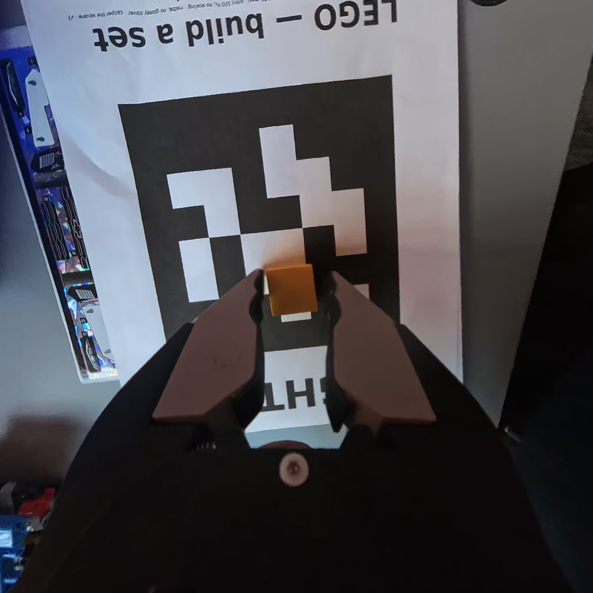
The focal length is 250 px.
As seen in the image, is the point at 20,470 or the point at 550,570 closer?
the point at 550,570

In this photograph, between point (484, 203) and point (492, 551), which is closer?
point (492, 551)

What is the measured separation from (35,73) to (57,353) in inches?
6.36

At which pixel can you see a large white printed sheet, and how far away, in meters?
(96, 160), 0.140 meters

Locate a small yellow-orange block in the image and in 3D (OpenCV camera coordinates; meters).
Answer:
(290,288), at (-0.003, -0.004, 0.140)

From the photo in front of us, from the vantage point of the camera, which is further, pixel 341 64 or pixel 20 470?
pixel 20 470

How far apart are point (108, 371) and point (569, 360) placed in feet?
0.92

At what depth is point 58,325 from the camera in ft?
0.52

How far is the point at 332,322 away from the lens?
0.11m

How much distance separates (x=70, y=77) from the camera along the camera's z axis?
0.436 ft

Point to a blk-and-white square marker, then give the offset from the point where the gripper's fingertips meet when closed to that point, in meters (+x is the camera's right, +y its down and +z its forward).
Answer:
(144, 192), offset (-0.089, -0.046, -0.006)

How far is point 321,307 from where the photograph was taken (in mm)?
158

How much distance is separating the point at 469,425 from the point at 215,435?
64mm

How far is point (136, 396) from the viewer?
0.07m

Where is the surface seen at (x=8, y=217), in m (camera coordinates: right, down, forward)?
(-0.171, -0.047, 0.148)

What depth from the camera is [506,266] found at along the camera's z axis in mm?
154

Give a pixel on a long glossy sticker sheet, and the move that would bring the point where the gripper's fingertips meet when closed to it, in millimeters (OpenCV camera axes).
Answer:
(64,240), offset (-140, -19, -2)

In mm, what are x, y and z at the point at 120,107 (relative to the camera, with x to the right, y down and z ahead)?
(-97, -105, 138)

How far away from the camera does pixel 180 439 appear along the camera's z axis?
0.192 feet

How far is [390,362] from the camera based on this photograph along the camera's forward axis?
7.8 centimetres

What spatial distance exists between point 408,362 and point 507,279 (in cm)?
12.8
